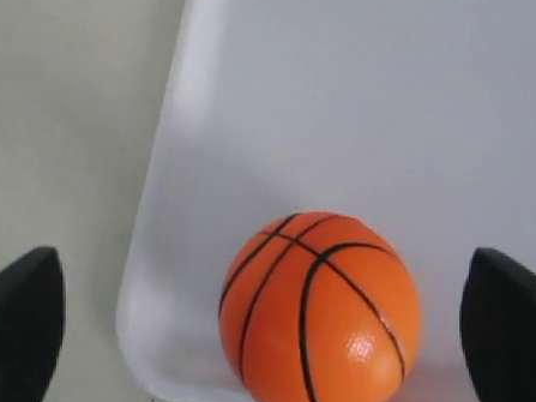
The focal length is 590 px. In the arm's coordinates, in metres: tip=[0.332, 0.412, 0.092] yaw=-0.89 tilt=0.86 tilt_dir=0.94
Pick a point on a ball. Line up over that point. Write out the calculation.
Ball: pixel (319, 317)
Where the gripper would land: (298, 316)
Offset right in the picture ≈ 0.005 m
Offset up in the picture ≈ 0.000 m
Picture right, in the arm's axes = (cos(yaw), sin(yaw)) = (cos(-0.89), sin(-0.89)) = (0.629, -0.777)
Picture up, in the arm's axes = (-sin(yaw), cos(yaw)) = (0.777, 0.629)
Move = offset right * picture right + offset up * picture up = 0.005 * (0.629, -0.777) + 0.000 * (0.777, 0.629) = (0.003, -0.004) m
Goal = tip + move = (0.332, 0.412) + (0.003, -0.004) = (0.335, 0.408) m
Length of the move = sqrt(0.003^2 + (-0.004)^2) = 0.005 m
Lined up already (within 0.02 m)? 0.005 < 0.02, so yes
